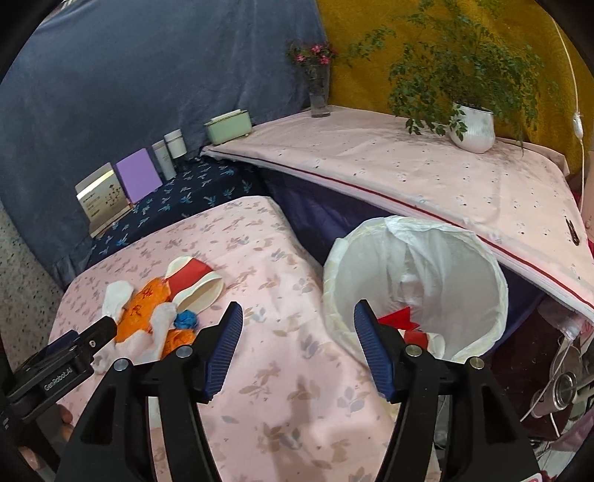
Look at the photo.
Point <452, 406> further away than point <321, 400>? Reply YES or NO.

NO

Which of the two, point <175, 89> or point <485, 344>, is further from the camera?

point <175, 89>

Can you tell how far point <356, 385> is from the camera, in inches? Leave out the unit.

7.5

